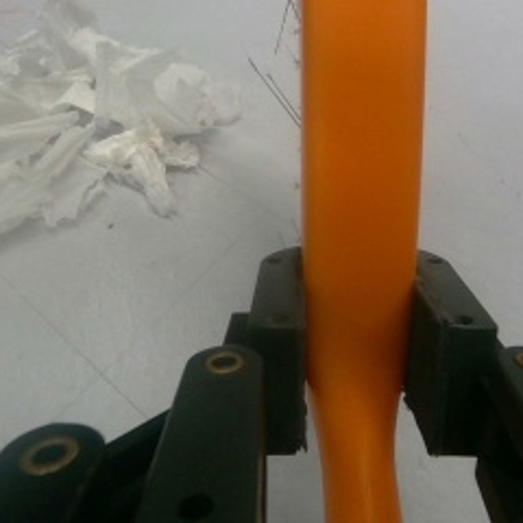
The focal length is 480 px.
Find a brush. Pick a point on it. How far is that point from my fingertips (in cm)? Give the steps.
Where the fingertips would meet: at (346, 288), depth: about 11.2 cm
Brush: at (362, 173), depth: about 8.4 cm
Ahead = object depth - fingertip depth = 8.4 - 11.2 = -2.8 cm
Right of the fingertips: about 0.1 cm
Down from the fingertips: about -2.2 cm
Straight-line distance = sqrt(ahead^2 + right^2 + down^2) = sqrt((-2.8)^2 + 0.1^2 + (-2.2)^2) = 3.6 cm
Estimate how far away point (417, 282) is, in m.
0.091
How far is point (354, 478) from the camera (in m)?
0.094
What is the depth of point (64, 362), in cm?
17.2
